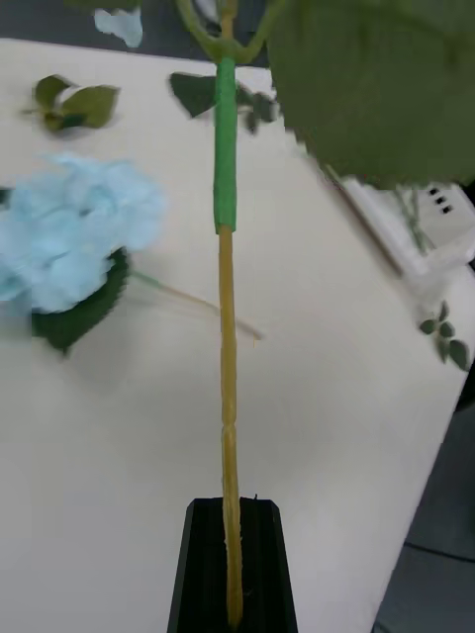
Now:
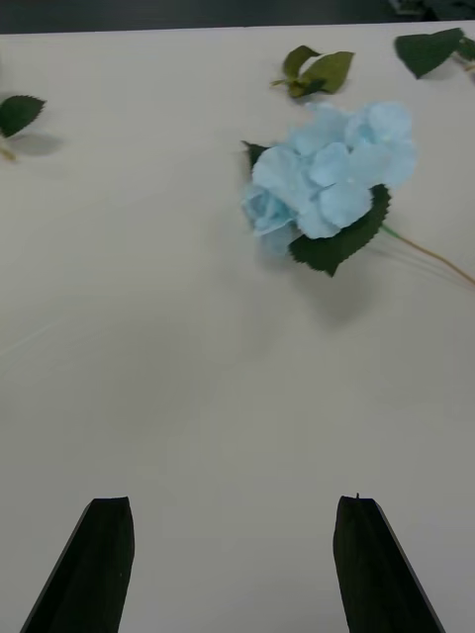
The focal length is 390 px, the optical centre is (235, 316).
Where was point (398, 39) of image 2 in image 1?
[173, 76]
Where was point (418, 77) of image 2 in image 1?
[192, 117]
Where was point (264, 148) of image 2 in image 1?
[8, 190]
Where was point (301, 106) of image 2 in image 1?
[58, 141]
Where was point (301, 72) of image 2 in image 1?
[59, 101]
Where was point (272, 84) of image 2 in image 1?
[21, 113]
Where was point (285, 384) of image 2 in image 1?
[30, 472]
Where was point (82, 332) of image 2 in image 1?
out of view
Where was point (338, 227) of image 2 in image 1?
[74, 301]
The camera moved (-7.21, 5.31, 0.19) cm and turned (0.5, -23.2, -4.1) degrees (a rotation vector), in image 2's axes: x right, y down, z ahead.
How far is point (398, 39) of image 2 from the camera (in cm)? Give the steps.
Same point in image 1: (173, 76)
Lens distortion: too large to triangulate
Depth ≈ 55.6 cm
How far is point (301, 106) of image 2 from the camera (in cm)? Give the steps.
Same point in image 1: (58, 141)
Lens distortion: small
Corrected for the turn = (58, 141) rotated by (-0.5, 23.2, 4.1) degrees = (238, 154)
Parallax in x = 238 − 301 = -63 px
Pixels from centre = 238 − 235 = 3 px
Depth = (focal length × move right − pixels from centre × move ahead) ÷ parallax = (390 × (-7.21) − 3 × 0.19) ÷ (-63) = (-2811.9 − 0.57) ÷ (-63) = -2812.47 ÷ (-63) = 44.6 cm
